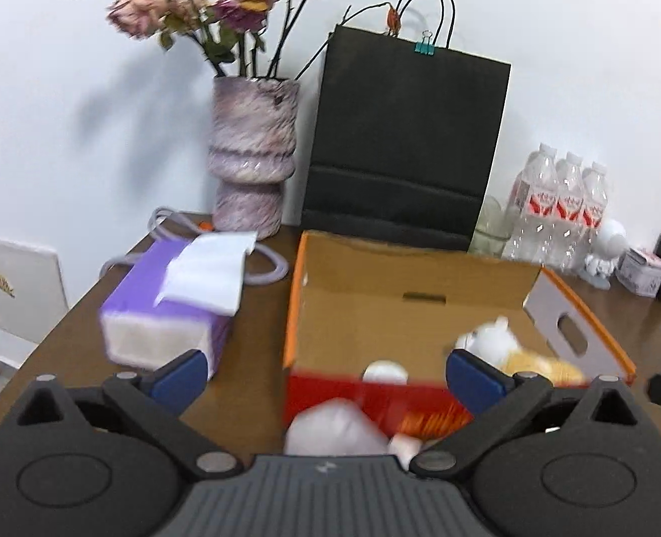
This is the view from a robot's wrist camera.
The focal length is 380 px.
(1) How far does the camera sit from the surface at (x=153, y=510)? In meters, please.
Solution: 0.044 m
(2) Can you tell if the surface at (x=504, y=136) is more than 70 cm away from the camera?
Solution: no
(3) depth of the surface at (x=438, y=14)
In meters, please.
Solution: 0.486 m
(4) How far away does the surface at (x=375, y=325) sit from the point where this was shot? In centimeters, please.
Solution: 41.6 cm
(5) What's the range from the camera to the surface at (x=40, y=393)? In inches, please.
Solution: 2.8 in
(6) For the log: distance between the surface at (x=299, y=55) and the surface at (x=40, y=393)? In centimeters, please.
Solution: 59.2 cm
